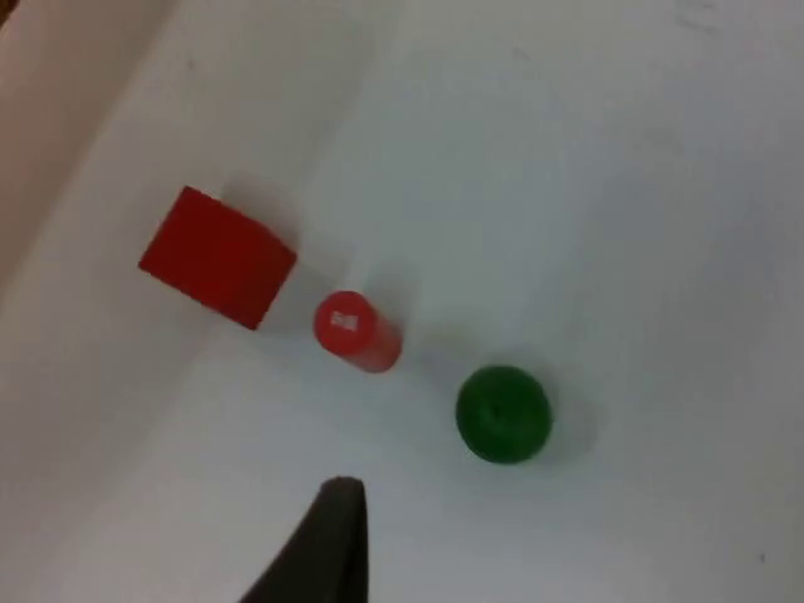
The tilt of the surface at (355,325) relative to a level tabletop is 10 deg.
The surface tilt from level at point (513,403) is 17 deg.
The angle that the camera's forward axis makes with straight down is 18 deg.
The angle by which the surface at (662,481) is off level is 0 deg.
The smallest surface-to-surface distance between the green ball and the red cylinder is 3.9 centimetres.
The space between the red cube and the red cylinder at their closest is 5.0 centimetres.
